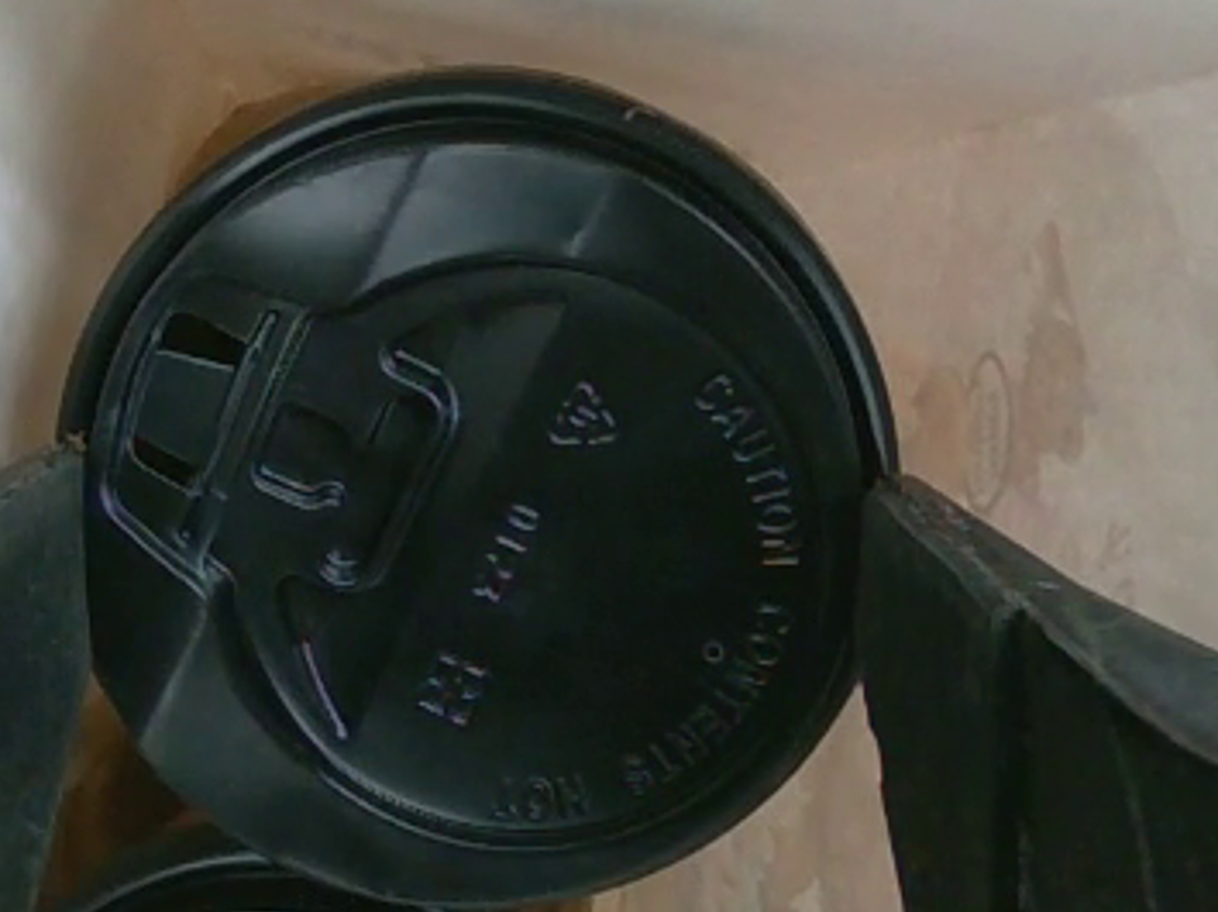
How wide is the black cup lid seen at (x=479, y=414) from the gripper's point of view? Tell me briefly.
=> Something like 3.1 inches.
Find the distance between the black cup lid seen at (x=479, y=414) and the camera. Tell me briefly.
=> Looks like 5.6 inches.
